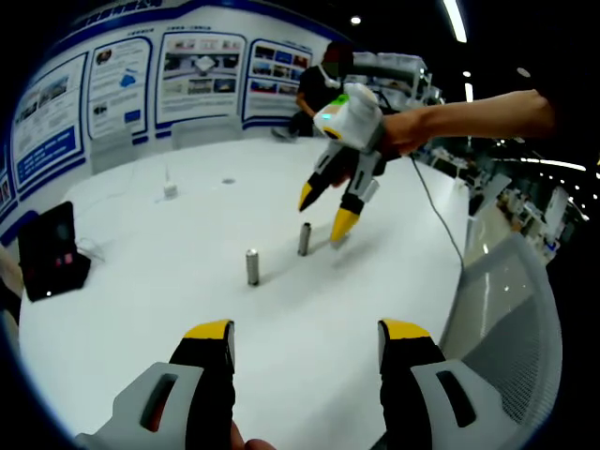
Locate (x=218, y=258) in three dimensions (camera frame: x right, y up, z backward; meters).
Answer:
(-0.129, -0.044, -0.284)

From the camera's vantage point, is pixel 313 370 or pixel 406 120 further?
pixel 406 120

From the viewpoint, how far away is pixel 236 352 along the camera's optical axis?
174 mm

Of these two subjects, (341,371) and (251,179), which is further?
(251,179)

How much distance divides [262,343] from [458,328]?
1.086 feet

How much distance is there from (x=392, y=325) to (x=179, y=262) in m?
0.290

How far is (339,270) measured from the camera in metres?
0.299

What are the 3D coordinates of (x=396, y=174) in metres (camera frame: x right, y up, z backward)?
(0.449, 0.265, -0.865)

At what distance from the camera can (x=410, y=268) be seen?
1.052 ft

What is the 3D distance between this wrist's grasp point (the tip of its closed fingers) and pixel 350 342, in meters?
0.123

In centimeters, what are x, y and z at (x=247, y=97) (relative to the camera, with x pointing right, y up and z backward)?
(-64.1, 150.3, -185.0)

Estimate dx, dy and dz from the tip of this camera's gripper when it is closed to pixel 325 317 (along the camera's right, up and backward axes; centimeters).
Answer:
(2.4, -5.0, -11.2)

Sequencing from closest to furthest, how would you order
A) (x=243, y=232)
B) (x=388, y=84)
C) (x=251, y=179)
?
(x=243, y=232), (x=251, y=179), (x=388, y=84)

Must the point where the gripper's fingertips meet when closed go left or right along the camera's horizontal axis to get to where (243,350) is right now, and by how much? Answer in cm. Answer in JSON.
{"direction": "left", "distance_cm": 6.7}

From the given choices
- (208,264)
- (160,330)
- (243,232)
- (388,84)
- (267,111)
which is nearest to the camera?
(160,330)

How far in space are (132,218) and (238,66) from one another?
2146mm

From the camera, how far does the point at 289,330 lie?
0.208 m

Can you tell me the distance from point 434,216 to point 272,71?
93.97 inches

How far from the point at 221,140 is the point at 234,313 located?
1.051 meters

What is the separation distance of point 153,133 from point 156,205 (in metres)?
1.730

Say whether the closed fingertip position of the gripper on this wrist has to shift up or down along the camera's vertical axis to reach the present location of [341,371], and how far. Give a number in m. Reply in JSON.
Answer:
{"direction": "down", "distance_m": 0.092}

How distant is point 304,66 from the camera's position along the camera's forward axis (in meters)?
2.007

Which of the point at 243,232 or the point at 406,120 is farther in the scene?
the point at 243,232

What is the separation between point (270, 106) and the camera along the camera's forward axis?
6.919ft

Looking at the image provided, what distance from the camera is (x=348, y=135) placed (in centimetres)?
20.8

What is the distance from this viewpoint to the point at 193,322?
7.48 inches

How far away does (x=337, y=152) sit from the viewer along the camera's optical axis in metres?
0.269
